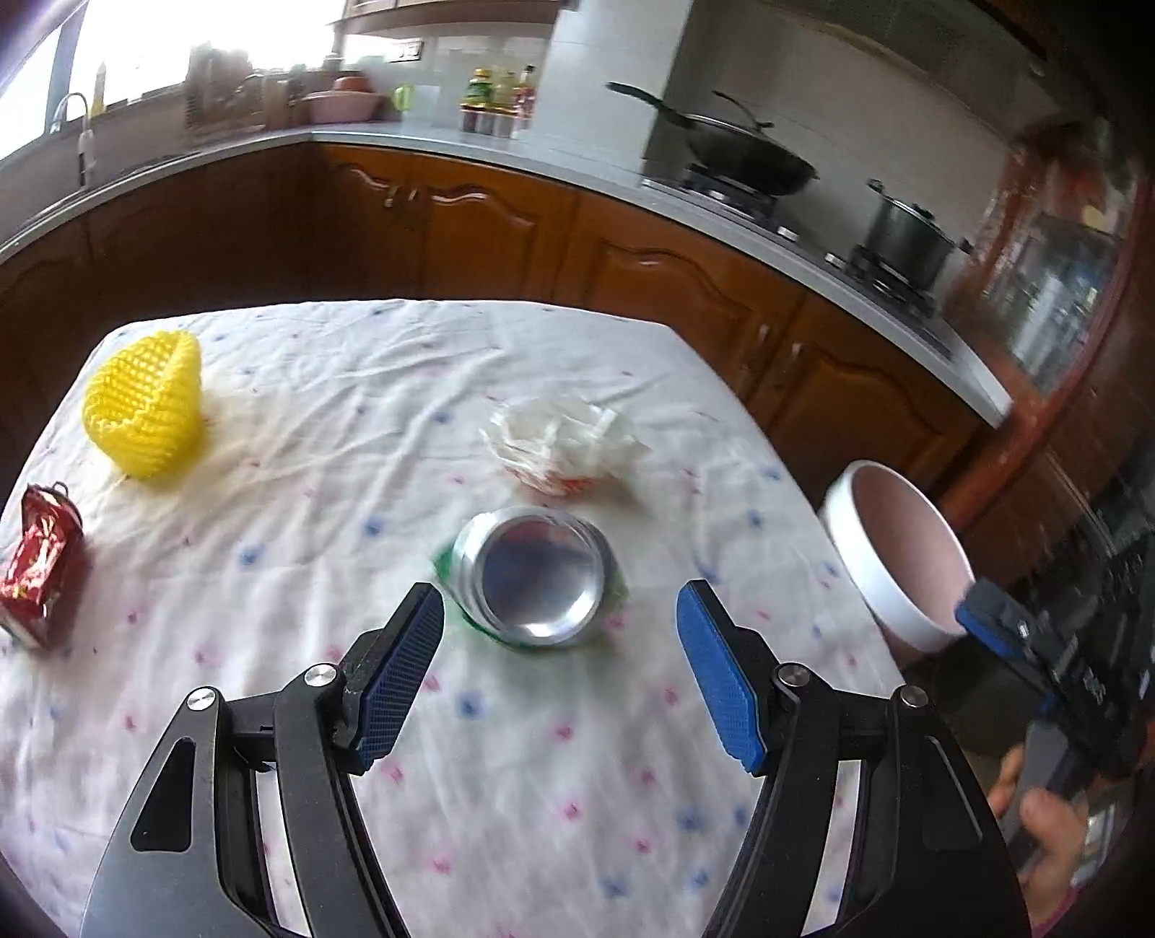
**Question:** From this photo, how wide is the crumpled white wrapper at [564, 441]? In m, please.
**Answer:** ~0.080 m.

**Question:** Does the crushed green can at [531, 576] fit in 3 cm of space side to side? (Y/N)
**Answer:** N.

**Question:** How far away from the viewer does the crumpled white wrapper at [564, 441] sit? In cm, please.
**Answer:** ~25.0 cm.

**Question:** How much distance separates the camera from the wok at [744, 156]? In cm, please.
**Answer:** ~70.3 cm.

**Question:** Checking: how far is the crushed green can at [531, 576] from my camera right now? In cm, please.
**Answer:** ~15.3 cm.

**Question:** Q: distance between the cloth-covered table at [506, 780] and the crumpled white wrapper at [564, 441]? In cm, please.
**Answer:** ~17.8 cm.

